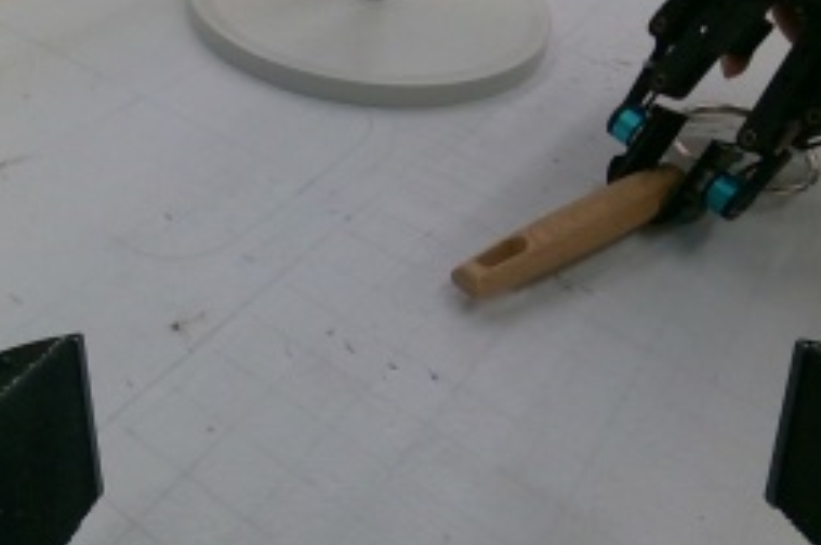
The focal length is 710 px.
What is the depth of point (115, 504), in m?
0.20
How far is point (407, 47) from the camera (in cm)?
37.4
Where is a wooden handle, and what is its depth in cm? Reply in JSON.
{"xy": [618, 205], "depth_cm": 28.7}
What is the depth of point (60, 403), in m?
0.09
